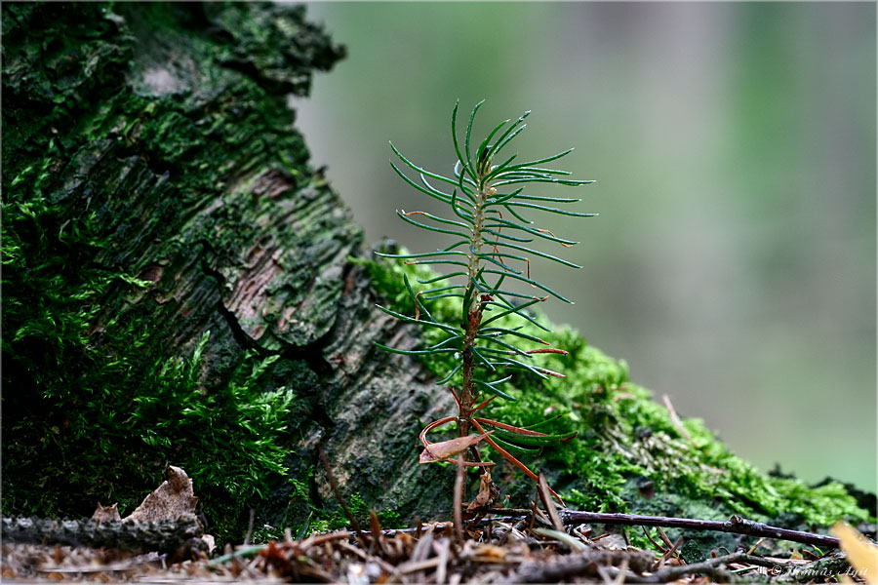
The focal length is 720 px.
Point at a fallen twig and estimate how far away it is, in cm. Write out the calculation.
Location: (701, 524)
Opposite edges: (561, 512), (836, 538)
Size in pixels = √((836 - 561)² + (538 - 512)²) = 276 px
True size ≈ 5.1 cm
Depth = focal length × true size / size in pixels = 720 × 5.1 / 276 = 13.3 cm
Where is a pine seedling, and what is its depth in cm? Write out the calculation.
Location: (485, 285)
Opposite edges: (482, 100), (488, 478)
Size in pixels = √((488 - 482)² + (478 - 100)²) = 378 px
True size ≈ 7.0 cm
Depth = focal length × true size / size in pixels = 720 × 7.0 / 378 = 13.3 cm
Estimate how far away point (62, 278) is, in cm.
15.2
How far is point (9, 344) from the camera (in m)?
0.14
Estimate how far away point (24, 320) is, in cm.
14.4
